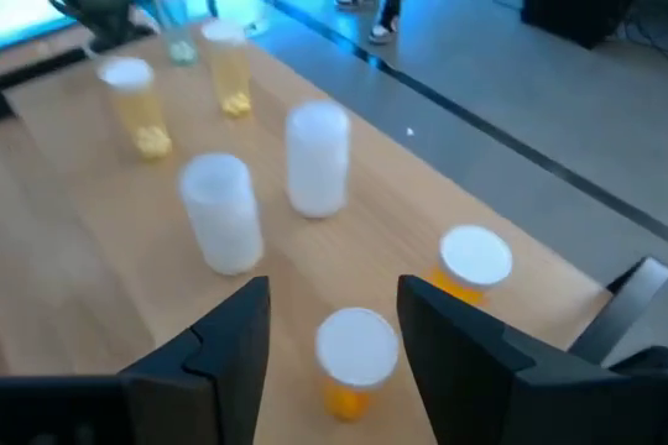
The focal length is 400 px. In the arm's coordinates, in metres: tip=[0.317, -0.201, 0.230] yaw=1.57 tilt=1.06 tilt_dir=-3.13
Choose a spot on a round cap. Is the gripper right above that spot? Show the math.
Round cap: pixel (356, 335)
Spot straight below the gripper: (337, 340)
Gap right in the picture ≈ 0.006 m
Gap up in the picture ≈ 0.001 m
Picture right, in the arm's axes = (cos(yaw), sin(yaw)) = (cos(1.57), sin(1.57)) = (0.001, 1.000)
Picture up, in the arm's axes = (-sin(yaw), cos(yaw)) = (-1.000, 0.001)
Move = gap right · picture right + gap up · picture up = 0.006 · (0.001, 1.000) + 0.001 · (-1.000, 0.001) = (-0.001, 0.006) m
Target = tip + move = (0.317, -0.201) + (-0.001, 0.006) = (0.316, -0.195) m
Distance to move = √((-0.001)² + 0.006²) = 0.006 m
Lined up (within 0.02 m)? 0.006 < 0.02, so yes
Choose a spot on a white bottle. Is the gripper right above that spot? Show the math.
White bottle: pixel (317, 121)
Spot straight below the gripper: (337, 340)
Gap right in the picture ≈ -0.005 m
Gap up in the picture ≈ 0.112 m
Picture right, in the arm's axes = (cos(yaw), sin(yaw)) = (cos(1.57), sin(1.57)) = (0.001, 1.000)
Picture up, in the arm's axes = (-sin(yaw), cos(yaw)) = (-1.000, 0.001)
Move = gap right · picture right + gap up · picture up = -0.005 · (0.001, 1.000) + 0.112 · (-1.000, 0.001) = (-0.112, -0.005) m
Target = tip + move = (0.317, -0.201) + (-0.112, -0.005) = (0.205, -0.206) m
Distance to move = √((-0.112)² + (-0.005)²) = 0.112 m
Lined up (within 0.02 m)? 0.112 ≥ 0.02, so no
